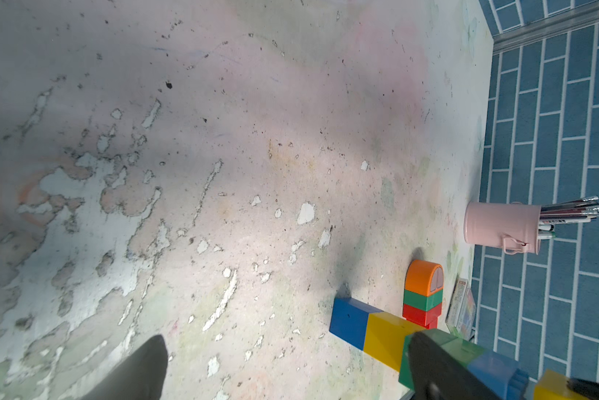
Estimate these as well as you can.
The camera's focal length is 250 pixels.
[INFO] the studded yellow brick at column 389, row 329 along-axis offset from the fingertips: 77 mm
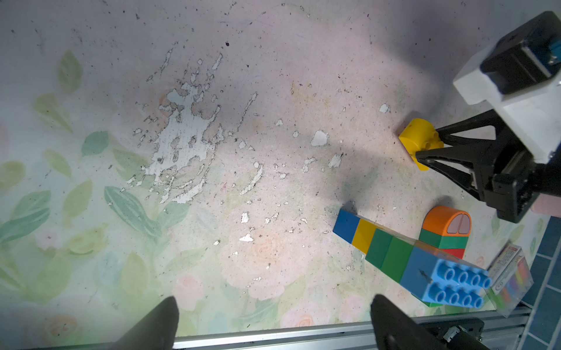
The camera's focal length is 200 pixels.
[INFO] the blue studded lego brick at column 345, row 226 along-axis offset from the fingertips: 138 mm
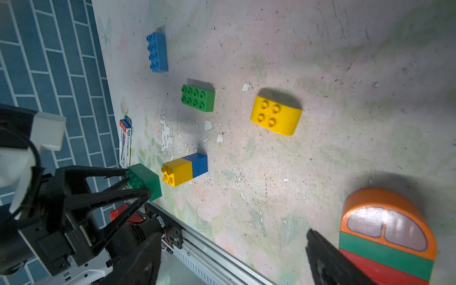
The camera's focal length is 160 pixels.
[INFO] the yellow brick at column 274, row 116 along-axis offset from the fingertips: 130 mm
